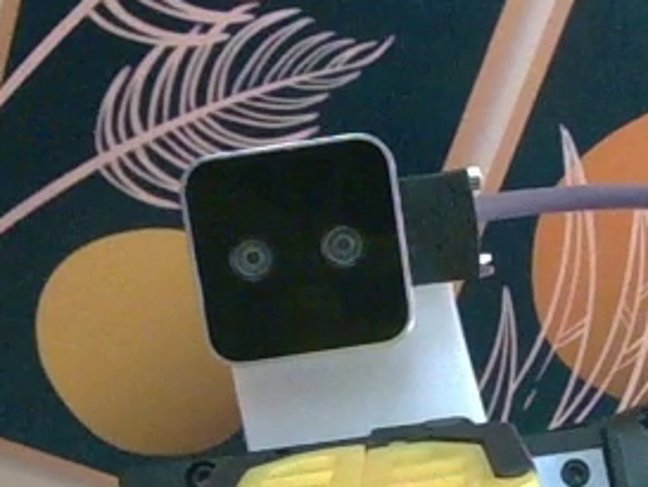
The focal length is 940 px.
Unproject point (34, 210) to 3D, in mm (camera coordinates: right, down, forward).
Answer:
(-206, -23, 690)

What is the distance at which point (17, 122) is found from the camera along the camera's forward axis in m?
0.678

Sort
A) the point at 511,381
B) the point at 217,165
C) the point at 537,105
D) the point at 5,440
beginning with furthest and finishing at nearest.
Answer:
the point at 5,440
the point at 511,381
the point at 537,105
the point at 217,165

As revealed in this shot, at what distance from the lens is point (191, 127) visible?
2.191 feet

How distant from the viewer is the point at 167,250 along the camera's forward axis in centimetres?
68.8

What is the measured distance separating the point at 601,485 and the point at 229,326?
82 millimetres

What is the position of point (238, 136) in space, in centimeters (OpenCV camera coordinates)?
(-5.8, -7.3, 66.6)

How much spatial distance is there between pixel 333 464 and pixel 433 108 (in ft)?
1.702

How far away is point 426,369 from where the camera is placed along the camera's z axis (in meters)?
0.196

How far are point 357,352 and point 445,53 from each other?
1.568ft

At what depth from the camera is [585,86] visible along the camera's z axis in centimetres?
63.7

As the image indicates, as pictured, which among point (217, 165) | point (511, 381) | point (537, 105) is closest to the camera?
point (217, 165)

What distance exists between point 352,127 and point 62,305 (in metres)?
0.250

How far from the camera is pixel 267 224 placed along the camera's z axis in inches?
7.42

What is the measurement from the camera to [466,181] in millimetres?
197

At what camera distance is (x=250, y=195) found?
0.188m

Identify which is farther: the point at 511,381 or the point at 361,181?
the point at 511,381

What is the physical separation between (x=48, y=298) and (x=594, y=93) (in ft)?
1.365

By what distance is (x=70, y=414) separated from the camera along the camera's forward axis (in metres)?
0.721

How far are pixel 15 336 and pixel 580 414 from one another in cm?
42.6

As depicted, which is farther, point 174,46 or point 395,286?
point 174,46

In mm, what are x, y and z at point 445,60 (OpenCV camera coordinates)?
(82, -122, 642)
